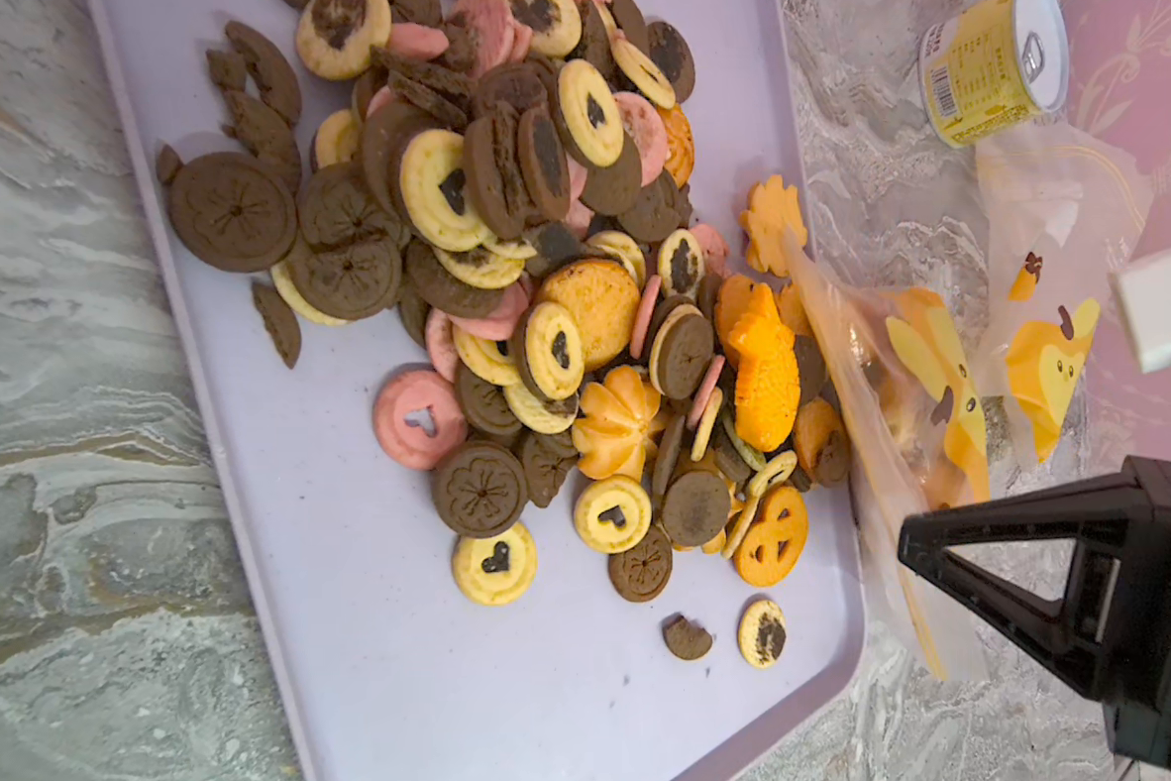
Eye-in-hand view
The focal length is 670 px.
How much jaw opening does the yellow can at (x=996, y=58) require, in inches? 3.6 in
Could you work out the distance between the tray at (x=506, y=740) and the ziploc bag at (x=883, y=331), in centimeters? 24.4 cm
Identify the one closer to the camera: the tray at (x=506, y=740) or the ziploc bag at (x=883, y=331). the tray
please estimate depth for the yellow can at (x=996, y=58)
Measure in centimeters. 39.7 cm
